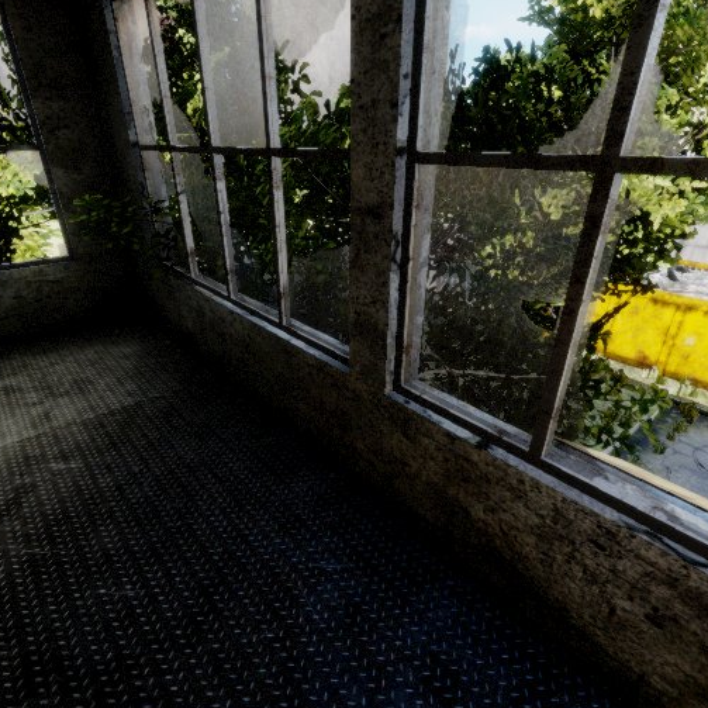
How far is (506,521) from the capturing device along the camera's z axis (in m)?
2.31

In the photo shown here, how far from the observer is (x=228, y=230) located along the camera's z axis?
4093mm

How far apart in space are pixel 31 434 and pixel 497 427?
397cm

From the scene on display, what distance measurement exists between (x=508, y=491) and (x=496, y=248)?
6.12 m

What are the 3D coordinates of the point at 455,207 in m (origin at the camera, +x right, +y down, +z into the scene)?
(1.28, -1.85, 5.94)

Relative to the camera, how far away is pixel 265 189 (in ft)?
18.6

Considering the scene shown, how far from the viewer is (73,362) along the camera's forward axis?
17.2ft

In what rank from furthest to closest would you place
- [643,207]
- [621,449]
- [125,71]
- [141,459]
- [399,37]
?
[621,449] → [643,207] → [125,71] → [141,459] → [399,37]

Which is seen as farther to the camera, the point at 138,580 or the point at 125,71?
the point at 125,71

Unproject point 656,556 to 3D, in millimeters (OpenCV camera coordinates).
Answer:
(1188, 802, 1765)

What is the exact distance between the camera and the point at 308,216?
6.10 m

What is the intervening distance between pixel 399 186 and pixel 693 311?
48.7 feet

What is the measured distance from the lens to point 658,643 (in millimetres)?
1850

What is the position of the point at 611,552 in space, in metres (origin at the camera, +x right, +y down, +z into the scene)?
(1.10, 0.85, 1.91)

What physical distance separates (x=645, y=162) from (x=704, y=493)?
36.3 feet

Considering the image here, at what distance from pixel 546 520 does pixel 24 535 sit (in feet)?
10.6

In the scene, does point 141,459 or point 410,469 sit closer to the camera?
point 410,469

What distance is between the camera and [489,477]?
232 cm

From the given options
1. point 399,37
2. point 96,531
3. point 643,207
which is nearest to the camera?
point 399,37

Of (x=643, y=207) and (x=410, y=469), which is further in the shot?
(x=643, y=207)

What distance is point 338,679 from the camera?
210cm

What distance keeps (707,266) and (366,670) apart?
20.3 m

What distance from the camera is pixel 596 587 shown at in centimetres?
201
